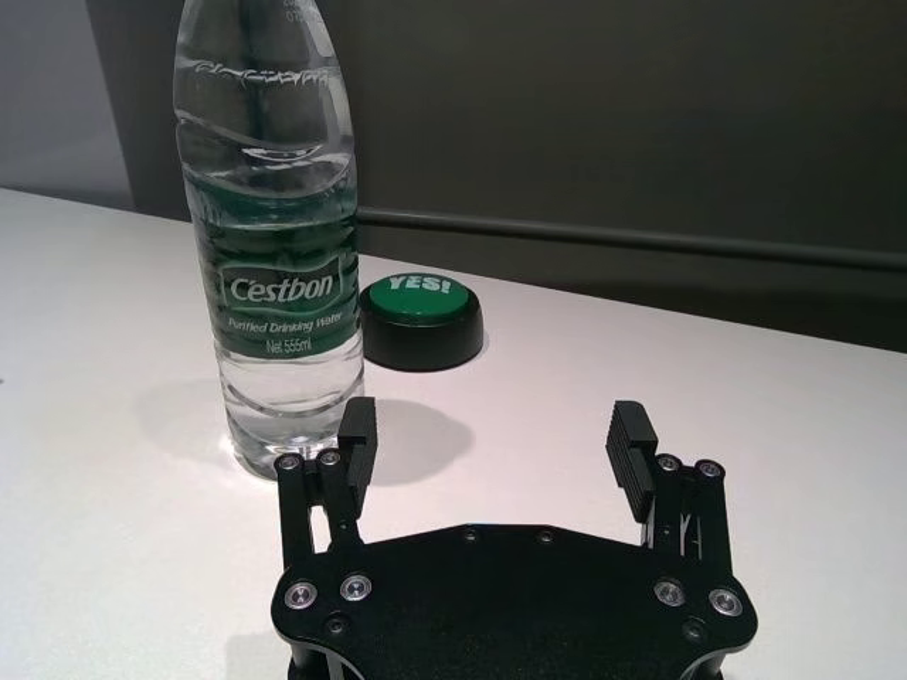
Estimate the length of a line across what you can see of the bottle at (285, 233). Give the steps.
Real span: about 5.9 cm
Edges: (195, 243), (355, 227)
Span in pixels = sqrt((355 - 195)^2 + (243 - 227)^2) = 161 px
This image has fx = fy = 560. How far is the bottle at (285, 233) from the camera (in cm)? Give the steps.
Distance from the camera = focal length * real span / span in pixels = 560 * 5.9 / 161 = 20.5 cm
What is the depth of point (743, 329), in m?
0.42
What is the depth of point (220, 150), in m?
0.18
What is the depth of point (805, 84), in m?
0.76
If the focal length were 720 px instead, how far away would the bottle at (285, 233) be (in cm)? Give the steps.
Distance from the camera = focal length * real span / span in pixels = 720 * 5.9 / 161 = 26.4 cm
